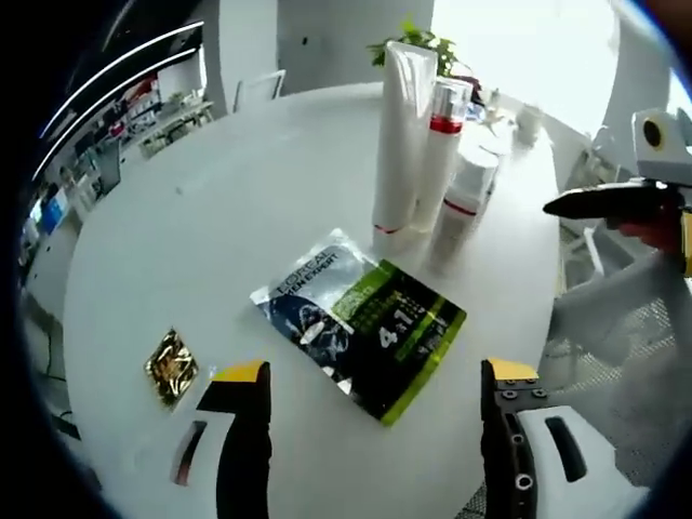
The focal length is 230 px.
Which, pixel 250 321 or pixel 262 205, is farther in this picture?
pixel 262 205

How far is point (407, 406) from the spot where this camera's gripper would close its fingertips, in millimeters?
63

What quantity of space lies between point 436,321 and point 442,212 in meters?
0.09

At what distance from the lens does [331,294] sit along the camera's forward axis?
0.640 feet

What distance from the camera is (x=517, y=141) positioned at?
587mm

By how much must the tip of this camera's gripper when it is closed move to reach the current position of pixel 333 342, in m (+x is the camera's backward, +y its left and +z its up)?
(-0.046, 0.024, -0.009)

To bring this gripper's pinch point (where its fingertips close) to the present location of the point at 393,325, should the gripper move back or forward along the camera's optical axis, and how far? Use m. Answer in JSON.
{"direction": "forward", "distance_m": 0.055}

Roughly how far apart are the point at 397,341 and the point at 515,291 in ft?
0.47

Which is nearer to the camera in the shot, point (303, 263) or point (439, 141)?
point (439, 141)

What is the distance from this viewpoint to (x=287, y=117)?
1.821 feet

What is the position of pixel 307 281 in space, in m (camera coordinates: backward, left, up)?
(-0.203, 0.055, -0.014)

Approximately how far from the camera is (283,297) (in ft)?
0.63

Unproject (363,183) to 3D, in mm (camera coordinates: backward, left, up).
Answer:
(-311, 6, 117)

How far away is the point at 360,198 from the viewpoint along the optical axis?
0.29 metres

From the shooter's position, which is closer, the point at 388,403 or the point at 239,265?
the point at 388,403

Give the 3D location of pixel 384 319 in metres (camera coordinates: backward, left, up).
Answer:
(-0.183, -0.013, -0.044)

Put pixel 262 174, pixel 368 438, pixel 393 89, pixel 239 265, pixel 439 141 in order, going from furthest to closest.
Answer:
pixel 262 174
pixel 239 265
pixel 439 141
pixel 368 438
pixel 393 89

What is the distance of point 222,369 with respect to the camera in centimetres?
14.8

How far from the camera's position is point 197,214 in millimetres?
267

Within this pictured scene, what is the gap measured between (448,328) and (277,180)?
309 mm

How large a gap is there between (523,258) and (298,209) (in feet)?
0.95

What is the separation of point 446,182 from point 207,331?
0.878 ft

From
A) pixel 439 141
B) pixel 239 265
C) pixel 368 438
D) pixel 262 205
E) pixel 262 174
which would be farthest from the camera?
pixel 262 174

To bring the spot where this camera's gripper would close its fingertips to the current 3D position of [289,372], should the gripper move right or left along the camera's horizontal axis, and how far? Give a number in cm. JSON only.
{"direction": "left", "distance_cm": 5.8}

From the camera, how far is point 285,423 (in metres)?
0.13

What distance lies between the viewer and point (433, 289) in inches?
8.15

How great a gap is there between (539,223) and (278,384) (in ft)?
1.32
